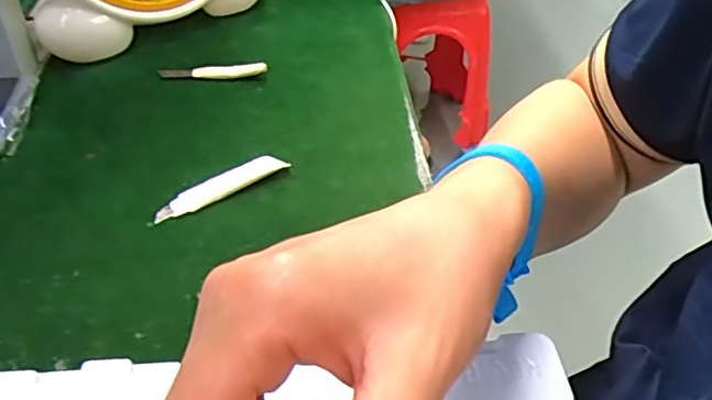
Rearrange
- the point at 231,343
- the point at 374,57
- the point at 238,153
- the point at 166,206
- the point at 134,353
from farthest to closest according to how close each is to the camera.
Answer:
the point at 374,57 > the point at 238,153 > the point at 166,206 > the point at 134,353 > the point at 231,343

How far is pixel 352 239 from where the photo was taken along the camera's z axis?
17.6cm

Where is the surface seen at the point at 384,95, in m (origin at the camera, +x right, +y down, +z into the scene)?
(0.023, -0.084, 0.515)

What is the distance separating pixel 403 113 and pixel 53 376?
1.011ft

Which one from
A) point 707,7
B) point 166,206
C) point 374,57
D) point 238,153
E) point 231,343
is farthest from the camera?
point 374,57

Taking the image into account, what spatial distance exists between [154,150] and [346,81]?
6.48 inches

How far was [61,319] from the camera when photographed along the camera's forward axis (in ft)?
1.122

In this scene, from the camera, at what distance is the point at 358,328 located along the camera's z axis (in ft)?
0.533

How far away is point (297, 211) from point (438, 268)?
0.241m

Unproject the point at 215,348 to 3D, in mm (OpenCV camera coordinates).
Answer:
(-33, 35, 152)

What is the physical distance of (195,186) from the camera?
1.361 feet

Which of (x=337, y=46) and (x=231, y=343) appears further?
(x=337, y=46)

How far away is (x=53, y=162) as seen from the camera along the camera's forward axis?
0.436 m

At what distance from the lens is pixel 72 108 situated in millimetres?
486

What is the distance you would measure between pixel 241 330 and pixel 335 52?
446 mm

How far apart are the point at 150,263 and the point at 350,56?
271 mm

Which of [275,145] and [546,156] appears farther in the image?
[275,145]

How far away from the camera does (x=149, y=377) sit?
11.28 inches

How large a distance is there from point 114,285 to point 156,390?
9.7 centimetres

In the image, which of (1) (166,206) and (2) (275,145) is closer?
(1) (166,206)

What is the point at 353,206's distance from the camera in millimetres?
421

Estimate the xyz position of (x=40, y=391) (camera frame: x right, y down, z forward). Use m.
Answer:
(-0.136, 0.083, 0.281)

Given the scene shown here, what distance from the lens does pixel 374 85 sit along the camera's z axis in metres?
0.524
